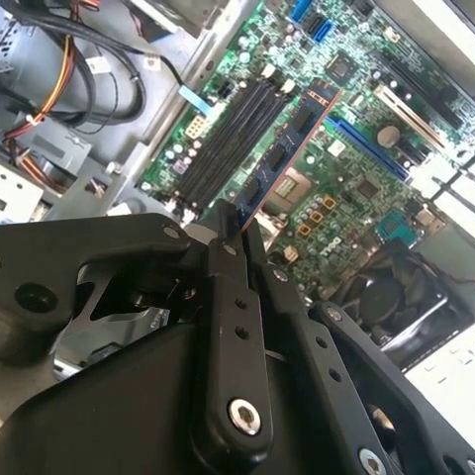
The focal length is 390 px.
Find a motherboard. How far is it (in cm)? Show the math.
Position in the image: (400, 131)
Edges: (214, 70), (439, 220)
Span in pixels = sqrt((439 - 214)^2 + (220 - 70)^2) = 270 px
Real span: about 25.2 cm
Depth = focal length * real span / span in pixels = 390 * 25.2 / 270 = 36.4 cm
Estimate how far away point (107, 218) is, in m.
0.102
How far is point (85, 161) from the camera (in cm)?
36.5
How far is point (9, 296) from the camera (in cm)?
6.6
